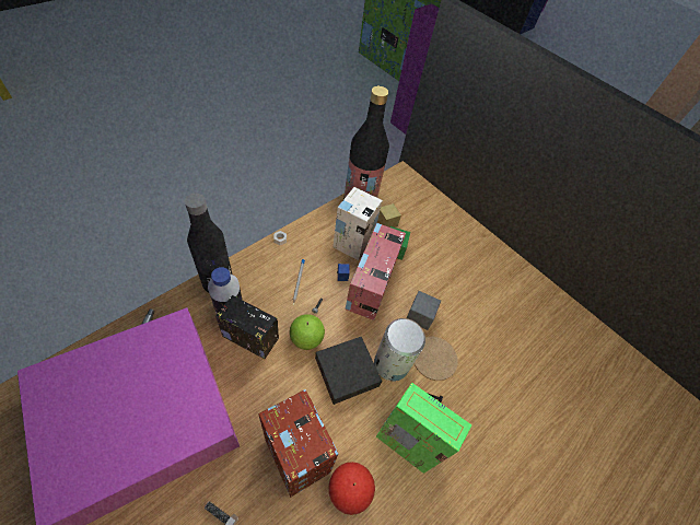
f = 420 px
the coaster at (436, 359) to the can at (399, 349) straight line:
0.157 m
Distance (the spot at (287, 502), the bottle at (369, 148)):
0.614 m
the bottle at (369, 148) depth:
0.793 m
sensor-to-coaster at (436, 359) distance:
0.772 m
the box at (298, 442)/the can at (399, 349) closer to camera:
the box
